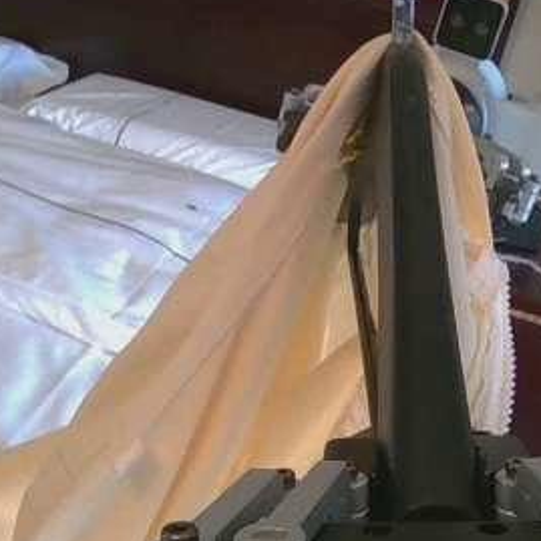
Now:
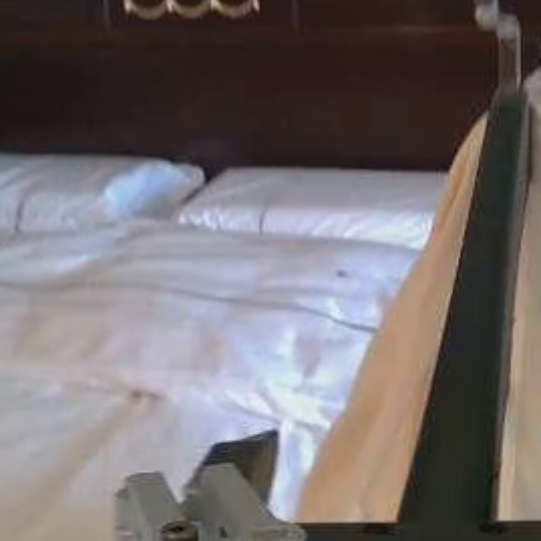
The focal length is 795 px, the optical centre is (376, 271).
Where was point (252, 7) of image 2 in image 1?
out of view
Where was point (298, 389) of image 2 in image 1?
[116, 315]
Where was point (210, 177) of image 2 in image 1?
[74, 76]
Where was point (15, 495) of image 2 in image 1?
out of view
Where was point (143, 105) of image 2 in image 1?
out of view
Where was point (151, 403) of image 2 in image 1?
out of view
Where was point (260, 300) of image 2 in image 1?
[97, 214]
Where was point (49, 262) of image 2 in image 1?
out of view
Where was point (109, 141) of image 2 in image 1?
out of view
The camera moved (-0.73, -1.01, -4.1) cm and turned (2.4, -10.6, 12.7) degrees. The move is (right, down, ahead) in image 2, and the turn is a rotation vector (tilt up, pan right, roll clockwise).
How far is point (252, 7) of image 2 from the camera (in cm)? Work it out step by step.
In image 1: out of view, so can't triangulate
Depth ≈ 186.9 cm
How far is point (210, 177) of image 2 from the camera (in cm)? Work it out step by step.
In image 1: (74, 76)
Lens distortion: small
Corrected for the turn = (74, 76) rotated by (-2.4, 10.6, -12.7) degrees = (204, 171)
Shift in x = 204 - 210 = -6 px, too small to triangulate
Depth ≈ 203.6 cm
